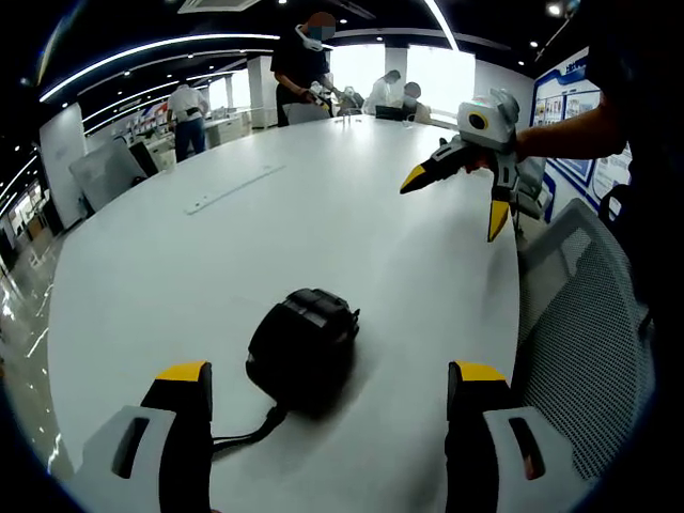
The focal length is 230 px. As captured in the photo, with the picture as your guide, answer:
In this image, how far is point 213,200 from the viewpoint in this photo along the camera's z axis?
43.3 centimetres

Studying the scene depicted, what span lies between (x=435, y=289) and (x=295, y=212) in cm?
25.9

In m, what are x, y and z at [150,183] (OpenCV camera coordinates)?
(-0.722, -0.297, 0.607)

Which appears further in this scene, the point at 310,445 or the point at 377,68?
the point at 377,68

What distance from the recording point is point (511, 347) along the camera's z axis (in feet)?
0.615

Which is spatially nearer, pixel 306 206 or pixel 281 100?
pixel 306 206

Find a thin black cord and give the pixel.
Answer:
[248,436]

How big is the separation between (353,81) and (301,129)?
184.30 inches

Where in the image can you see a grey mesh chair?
(583,322)

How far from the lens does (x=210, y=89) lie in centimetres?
393.4

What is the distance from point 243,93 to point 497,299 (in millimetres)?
6710

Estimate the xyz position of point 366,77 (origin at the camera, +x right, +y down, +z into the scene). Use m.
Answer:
(0.644, -4.200, 3.901)

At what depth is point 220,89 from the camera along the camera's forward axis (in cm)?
410.9

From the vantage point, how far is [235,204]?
414mm

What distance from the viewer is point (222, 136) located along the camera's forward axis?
265.8 centimetres

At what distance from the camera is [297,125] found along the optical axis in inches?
45.48

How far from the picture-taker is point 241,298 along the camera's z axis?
24.3 cm

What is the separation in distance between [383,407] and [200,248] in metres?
0.330
